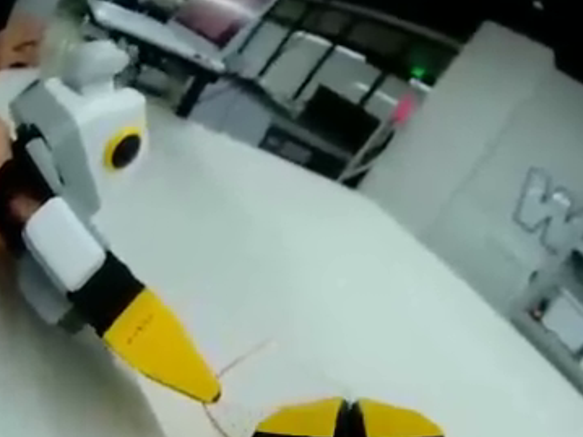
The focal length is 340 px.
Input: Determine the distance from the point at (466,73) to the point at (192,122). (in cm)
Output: approx 272.5 centimetres
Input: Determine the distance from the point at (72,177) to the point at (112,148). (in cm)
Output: approx 2.7 centimetres
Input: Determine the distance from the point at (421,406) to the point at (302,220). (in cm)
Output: approx 35.6 centimetres
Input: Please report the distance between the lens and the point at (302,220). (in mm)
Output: Depth: 570 millimetres.
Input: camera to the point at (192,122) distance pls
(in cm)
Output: It's 69.4 centimetres away.
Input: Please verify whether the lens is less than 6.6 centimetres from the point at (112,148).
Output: nope
